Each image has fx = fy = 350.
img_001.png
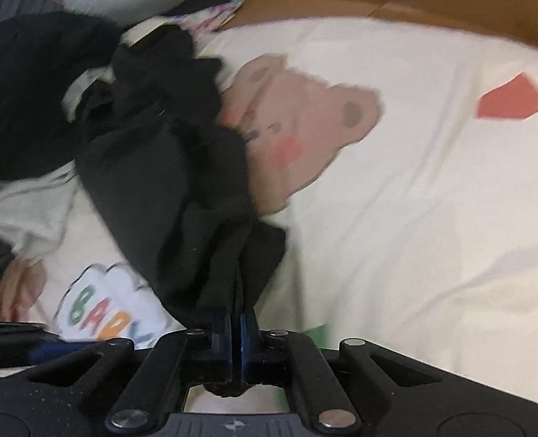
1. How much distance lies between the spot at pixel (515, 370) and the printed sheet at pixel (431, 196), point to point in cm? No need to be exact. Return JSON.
{"answer_cm": 14}
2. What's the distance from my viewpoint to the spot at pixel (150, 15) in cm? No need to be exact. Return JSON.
{"answer_cm": 54}
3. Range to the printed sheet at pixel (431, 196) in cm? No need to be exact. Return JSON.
{"answer_cm": 24}
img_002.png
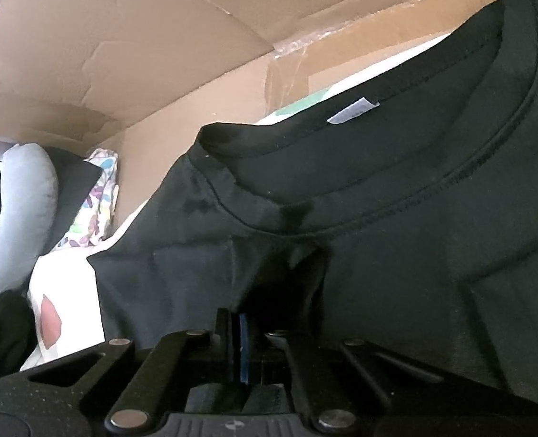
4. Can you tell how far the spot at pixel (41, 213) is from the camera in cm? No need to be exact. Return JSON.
{"answer_cm": 42}
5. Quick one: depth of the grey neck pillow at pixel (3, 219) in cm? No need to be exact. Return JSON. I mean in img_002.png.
{"answer_cm": 40}
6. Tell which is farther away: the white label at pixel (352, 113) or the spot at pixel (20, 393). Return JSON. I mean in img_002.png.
{"answer": "white label at pixel (352, 113)"}
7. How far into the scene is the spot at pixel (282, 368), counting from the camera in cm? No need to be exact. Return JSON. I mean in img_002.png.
{"answer_cm": 9}
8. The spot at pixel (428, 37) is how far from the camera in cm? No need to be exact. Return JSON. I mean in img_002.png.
{"answer_cm": 16}
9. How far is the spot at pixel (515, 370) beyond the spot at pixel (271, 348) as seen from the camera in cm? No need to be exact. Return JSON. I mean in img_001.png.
{"answer_cm": 5}
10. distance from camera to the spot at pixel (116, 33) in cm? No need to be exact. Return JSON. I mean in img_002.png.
{"answer_cm": 26}
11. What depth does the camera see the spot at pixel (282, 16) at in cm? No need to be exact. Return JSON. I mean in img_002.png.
{"answer_cm": 22}
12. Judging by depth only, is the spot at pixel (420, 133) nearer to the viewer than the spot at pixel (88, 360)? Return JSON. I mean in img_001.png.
{"answer": false}
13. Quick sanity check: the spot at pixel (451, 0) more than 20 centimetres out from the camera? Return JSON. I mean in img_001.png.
{"answer": true}
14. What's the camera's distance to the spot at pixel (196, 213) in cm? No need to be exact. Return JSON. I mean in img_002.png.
{"answer_cm": 23}
